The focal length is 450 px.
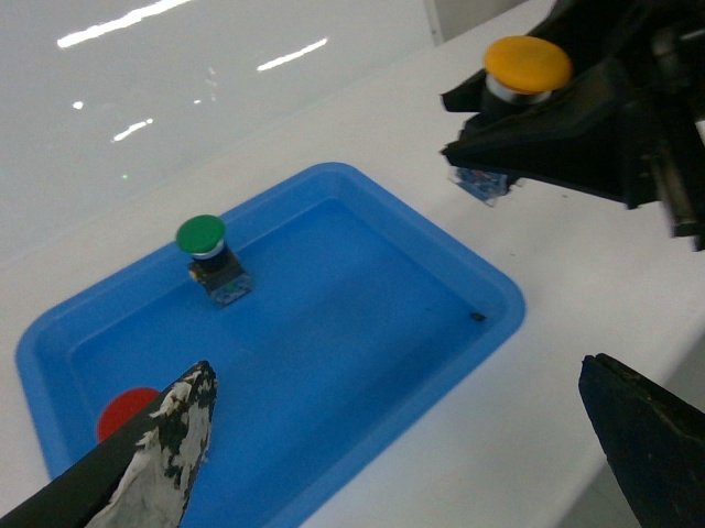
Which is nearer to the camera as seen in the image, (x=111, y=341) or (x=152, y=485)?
(x=152, y=485)

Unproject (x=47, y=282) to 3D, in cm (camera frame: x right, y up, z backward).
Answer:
(-30.6, -1.1, -42.3)

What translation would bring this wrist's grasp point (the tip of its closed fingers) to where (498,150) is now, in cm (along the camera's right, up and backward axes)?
(5.1, 7.7, -9.5)

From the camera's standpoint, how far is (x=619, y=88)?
0.490 feet

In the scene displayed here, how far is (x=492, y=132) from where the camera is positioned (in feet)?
0.640

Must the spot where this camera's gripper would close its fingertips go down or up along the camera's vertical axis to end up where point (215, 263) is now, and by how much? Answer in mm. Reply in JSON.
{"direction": "up", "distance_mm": 29}

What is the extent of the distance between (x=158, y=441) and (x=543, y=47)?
0.676 ft

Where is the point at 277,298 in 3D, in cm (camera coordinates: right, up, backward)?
(-7.6, -2.4, -38.3)

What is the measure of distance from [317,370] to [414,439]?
0.089 m

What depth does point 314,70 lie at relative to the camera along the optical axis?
60.0 centimetres

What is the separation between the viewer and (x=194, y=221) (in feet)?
1.117

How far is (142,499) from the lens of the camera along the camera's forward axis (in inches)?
2.78

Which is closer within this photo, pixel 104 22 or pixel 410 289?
pixel 410 289

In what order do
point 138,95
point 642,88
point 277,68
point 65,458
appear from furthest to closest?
1. point 277,68
2. point 138,95
3. point 65,458
4. point 642,88

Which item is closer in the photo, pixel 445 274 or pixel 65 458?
pixel 65 458

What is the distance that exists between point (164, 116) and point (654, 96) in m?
0.498

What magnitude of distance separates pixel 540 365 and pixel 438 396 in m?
0.094

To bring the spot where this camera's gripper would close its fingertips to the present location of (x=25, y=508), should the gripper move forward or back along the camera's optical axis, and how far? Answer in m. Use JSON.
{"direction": "back", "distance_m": 0.040}

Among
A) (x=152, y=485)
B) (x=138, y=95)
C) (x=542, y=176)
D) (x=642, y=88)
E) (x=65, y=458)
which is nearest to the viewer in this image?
(x=152, y=485)

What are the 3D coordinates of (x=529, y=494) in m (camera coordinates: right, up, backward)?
(0.103, -0.140, -0.273)

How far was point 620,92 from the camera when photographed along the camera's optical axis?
149mm

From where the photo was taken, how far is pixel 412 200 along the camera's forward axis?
0.455 meters

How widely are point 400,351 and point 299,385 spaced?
0.267 ft

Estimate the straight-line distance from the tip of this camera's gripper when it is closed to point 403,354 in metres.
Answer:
0.245

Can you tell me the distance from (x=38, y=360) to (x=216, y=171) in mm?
277

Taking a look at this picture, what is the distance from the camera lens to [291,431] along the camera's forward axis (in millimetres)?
307

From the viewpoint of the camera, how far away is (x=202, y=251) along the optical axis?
32.8 centimetres
